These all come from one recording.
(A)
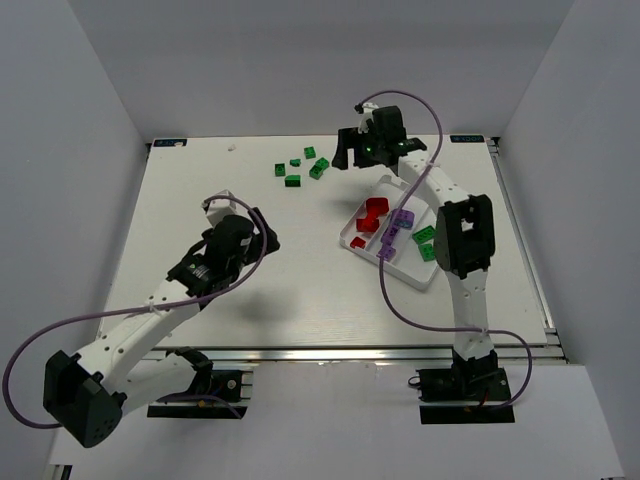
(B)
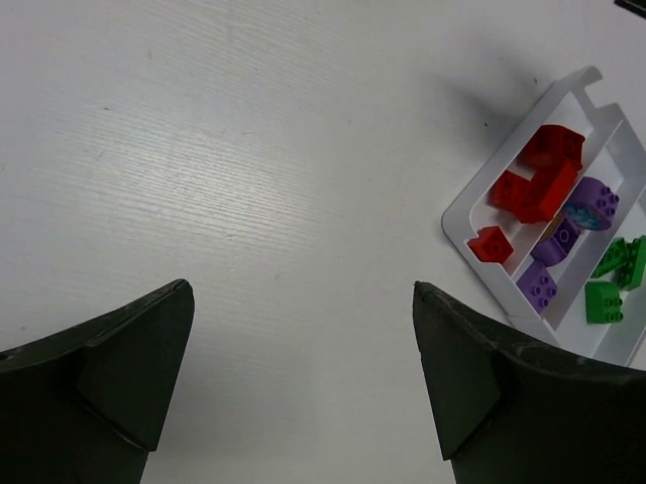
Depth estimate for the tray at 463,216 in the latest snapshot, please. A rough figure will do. 14 inches
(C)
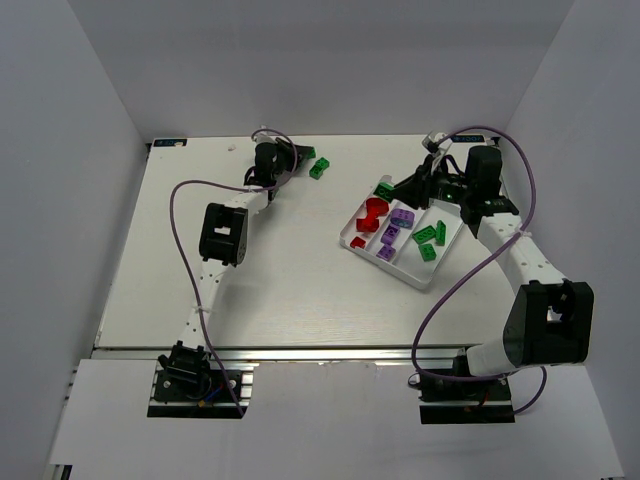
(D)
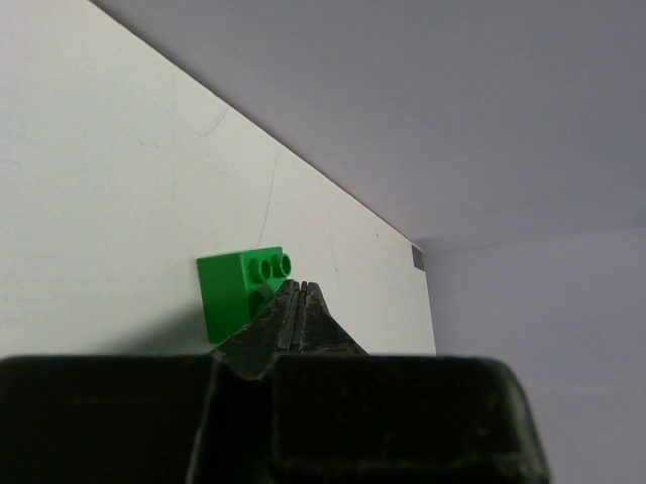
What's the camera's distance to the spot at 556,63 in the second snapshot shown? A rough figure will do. 18 inches
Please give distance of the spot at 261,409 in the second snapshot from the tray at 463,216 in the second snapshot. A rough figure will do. 9 inches
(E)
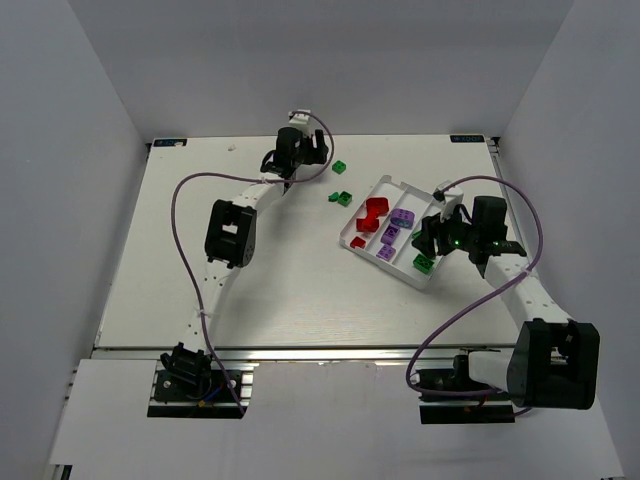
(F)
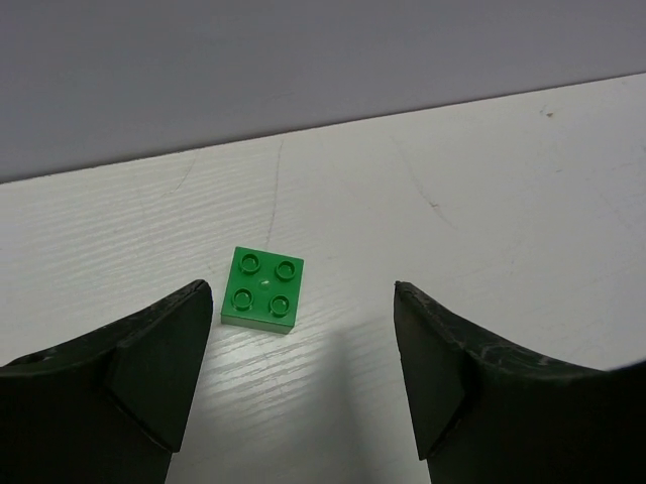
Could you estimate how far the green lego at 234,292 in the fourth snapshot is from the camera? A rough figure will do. 5 inches
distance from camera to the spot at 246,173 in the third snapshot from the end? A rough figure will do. 7 inches
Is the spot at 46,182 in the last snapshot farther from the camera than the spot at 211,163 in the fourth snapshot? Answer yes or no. yes
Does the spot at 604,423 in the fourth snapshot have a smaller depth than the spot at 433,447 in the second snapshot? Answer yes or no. no
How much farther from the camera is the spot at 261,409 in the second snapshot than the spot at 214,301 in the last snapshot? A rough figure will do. 5 inches
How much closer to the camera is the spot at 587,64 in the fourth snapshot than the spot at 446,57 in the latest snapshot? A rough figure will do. 2 inches
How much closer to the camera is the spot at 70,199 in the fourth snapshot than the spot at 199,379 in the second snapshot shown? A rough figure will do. 8 inches
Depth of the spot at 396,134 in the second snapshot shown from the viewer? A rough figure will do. 15 inches
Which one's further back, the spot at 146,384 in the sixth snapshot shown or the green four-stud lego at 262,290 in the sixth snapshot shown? the green four-stud lego at 262,290 in the sixth snapshot shown
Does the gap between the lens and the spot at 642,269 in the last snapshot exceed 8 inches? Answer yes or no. yes
